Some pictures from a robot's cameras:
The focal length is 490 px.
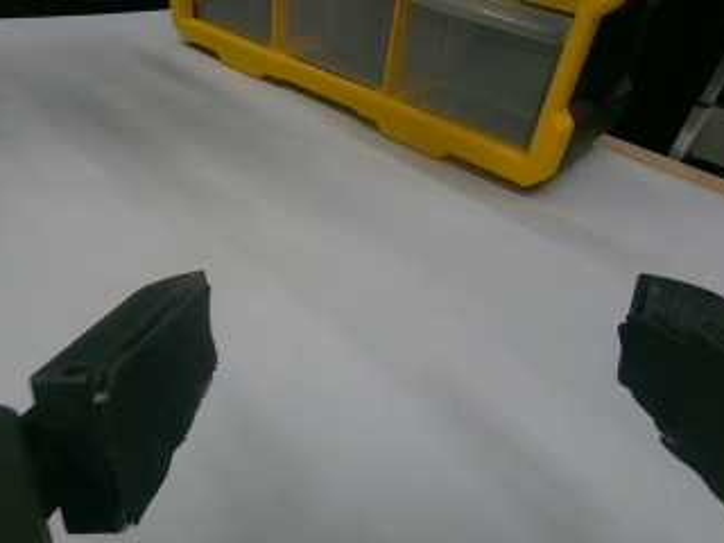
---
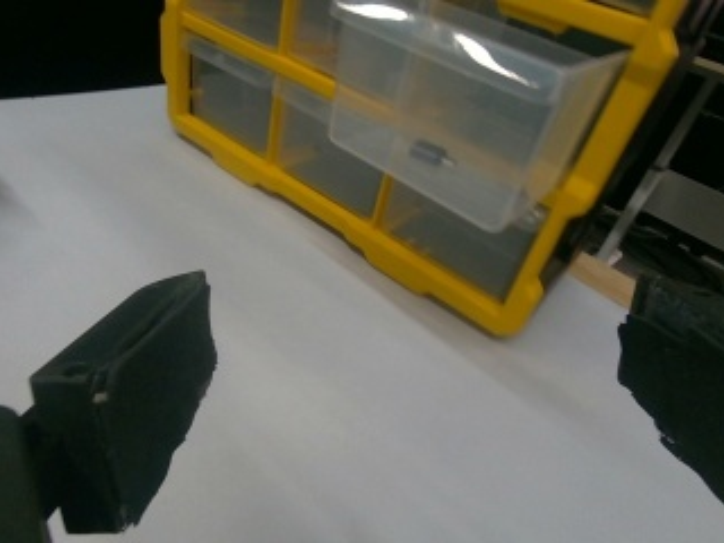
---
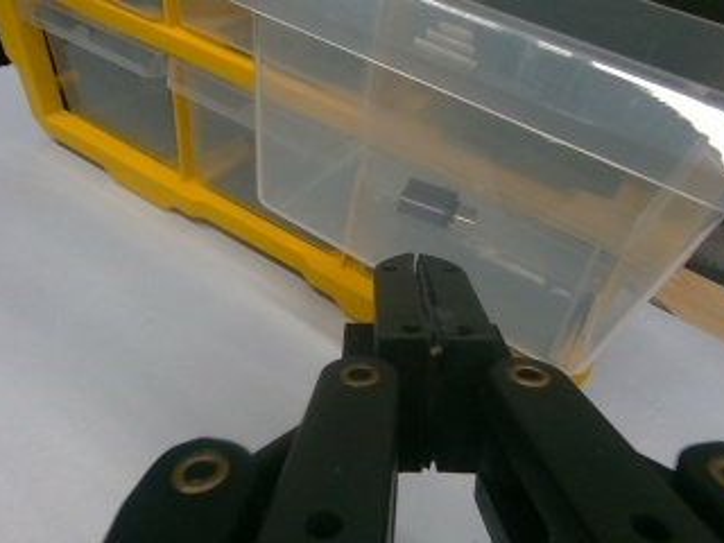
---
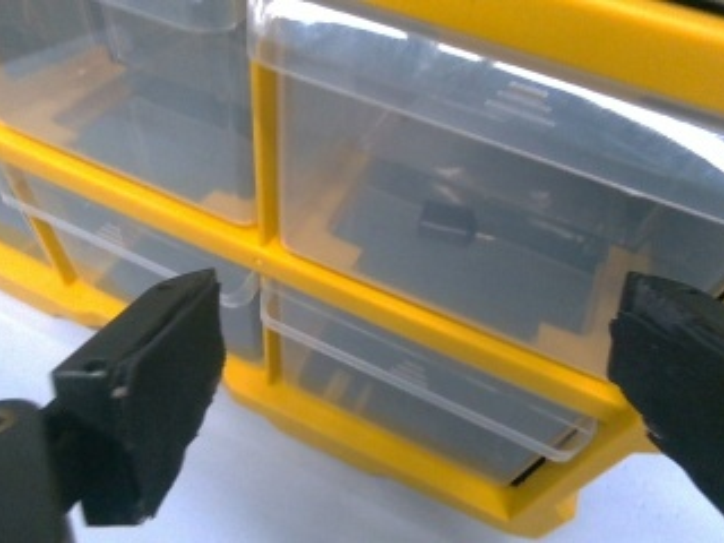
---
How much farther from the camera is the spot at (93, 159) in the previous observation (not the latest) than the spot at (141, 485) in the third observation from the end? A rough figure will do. 267mm
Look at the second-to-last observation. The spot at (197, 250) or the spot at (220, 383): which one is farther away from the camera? the spot at (197, 250)
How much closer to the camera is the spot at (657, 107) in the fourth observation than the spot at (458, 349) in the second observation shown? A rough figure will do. 256mm
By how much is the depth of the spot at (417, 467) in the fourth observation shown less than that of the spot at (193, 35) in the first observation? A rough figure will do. 249mm
